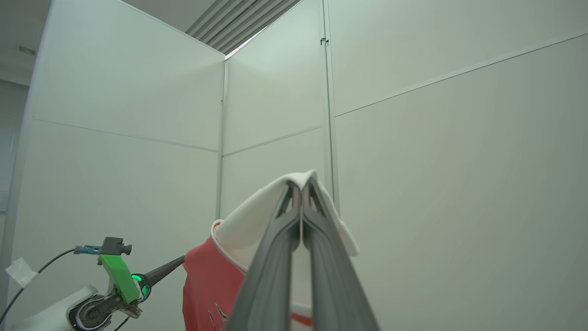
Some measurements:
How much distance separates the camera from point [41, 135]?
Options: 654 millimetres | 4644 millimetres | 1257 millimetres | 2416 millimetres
654 millimetres
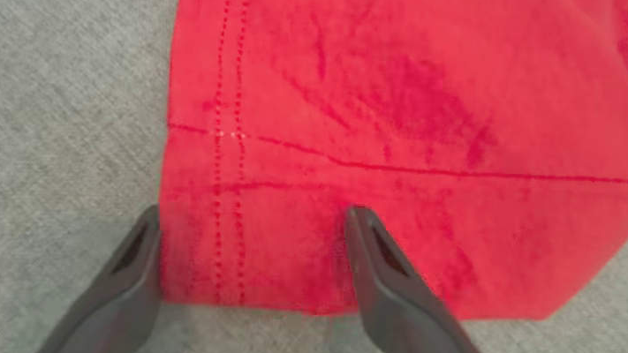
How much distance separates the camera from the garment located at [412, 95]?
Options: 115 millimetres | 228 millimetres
115 millimetres
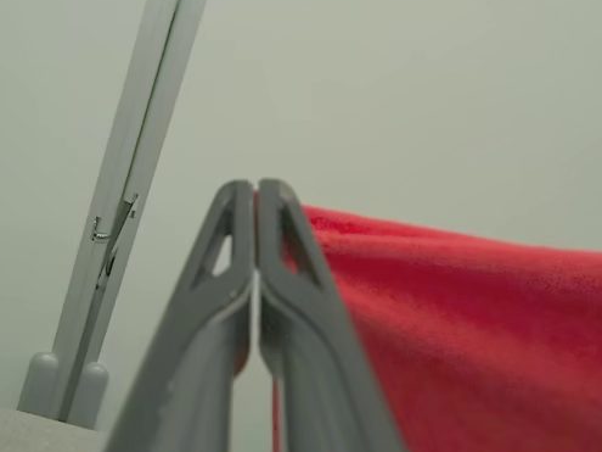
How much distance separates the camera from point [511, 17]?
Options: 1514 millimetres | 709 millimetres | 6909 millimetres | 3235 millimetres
709 millimetres
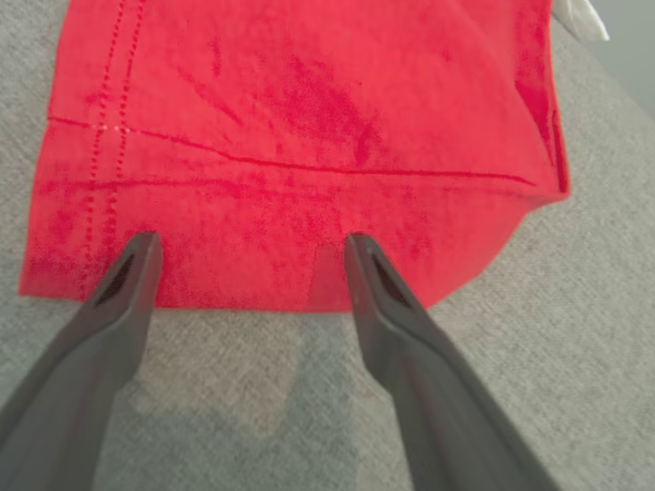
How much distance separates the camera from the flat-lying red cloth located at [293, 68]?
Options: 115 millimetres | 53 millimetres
115 millimetres
